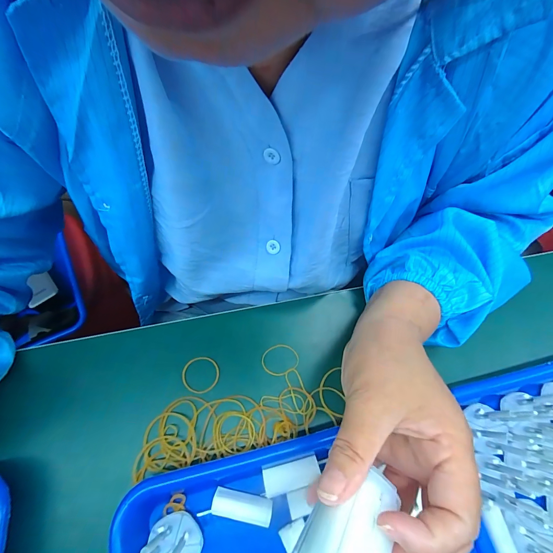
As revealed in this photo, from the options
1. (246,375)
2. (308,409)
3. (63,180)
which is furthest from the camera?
(246,375)

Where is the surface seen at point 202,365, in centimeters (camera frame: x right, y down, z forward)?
(-7.0, 8.5, 28.1)

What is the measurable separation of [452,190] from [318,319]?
176 millimetres

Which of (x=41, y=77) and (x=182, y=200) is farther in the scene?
(x=182, y=200)

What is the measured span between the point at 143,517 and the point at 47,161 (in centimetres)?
26.1

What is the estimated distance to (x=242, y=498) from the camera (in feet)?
0.76

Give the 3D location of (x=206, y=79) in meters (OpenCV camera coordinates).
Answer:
(-0.042, -0.117, 0.176)

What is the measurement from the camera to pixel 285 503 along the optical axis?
0.23 meters

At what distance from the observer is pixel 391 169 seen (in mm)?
210

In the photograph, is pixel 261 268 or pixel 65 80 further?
pixel 261 268

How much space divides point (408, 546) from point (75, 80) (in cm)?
28.7

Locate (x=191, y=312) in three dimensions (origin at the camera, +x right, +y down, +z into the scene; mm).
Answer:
(-125, 54, 437)

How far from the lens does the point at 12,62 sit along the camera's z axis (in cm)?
15.0

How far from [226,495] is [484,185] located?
32.4cm

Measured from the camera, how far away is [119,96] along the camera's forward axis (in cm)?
16.9

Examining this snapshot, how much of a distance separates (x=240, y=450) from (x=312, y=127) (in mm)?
257

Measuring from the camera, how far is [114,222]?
0.23 m

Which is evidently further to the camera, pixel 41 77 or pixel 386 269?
pixel 386 269

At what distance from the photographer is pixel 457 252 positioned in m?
0.25

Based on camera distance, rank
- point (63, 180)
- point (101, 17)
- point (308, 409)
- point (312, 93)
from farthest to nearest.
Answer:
point (308, 409)
point (63, 180)
point (312, 93)
point (101, 17)

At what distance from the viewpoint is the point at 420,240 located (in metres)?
0.26

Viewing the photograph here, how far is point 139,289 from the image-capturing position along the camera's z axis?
306 millimetres

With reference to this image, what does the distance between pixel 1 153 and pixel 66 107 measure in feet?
0.20
